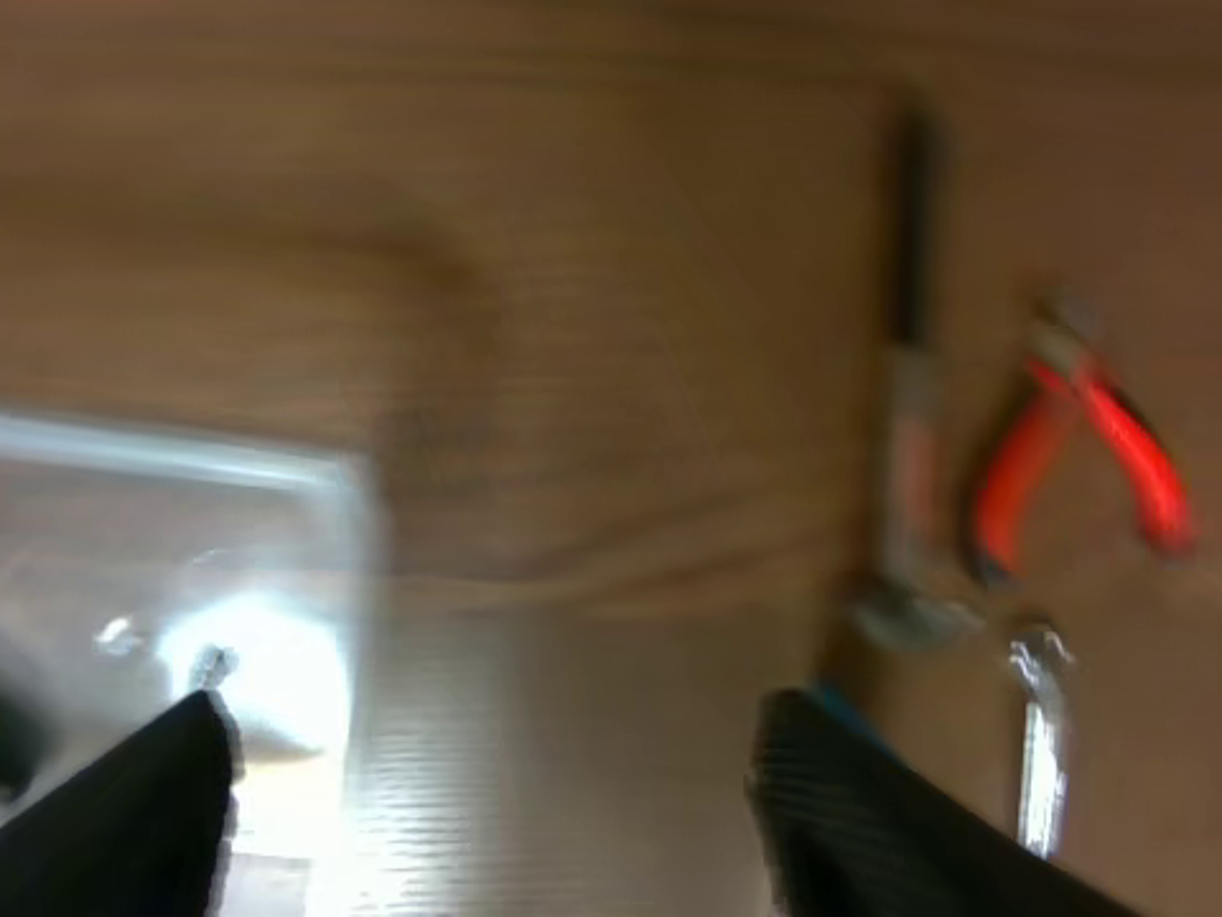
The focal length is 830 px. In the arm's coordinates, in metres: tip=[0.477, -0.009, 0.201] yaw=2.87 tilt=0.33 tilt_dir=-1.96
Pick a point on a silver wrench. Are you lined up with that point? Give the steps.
Silver wrench: at (1039, 658)
Where the gripper would land: (471, 494)
Offset right in the picture ≈ 0.217 m
Offset up in the picture ≈ -0.063 m
Picture right, in the arm's axes = (cos(yaw), sin(yaw)) = (cos(2.87), sin(2.87)) = (-0.963, 0.268)
Picture up, in the arm's axes = (-sin(yaw), cos(yaw)) = (-0.268, -0.963)
Move = offset right * picture right + offset up * picture up = 0.217 * (-0.963, 0.268) + (-0.063) * (-0.268, -0.963) = (-0.192, 0.119) m
New position = tip + move = (0.477, -0.009) + (-0.192, 0.119) = (0.285, 0.110) m
Distance to move = sqrt((-0.192)^2 + 0.119^2) = 0.226 m
Lined up (within 0.02 m)? 0.226 >= 0.02, so no
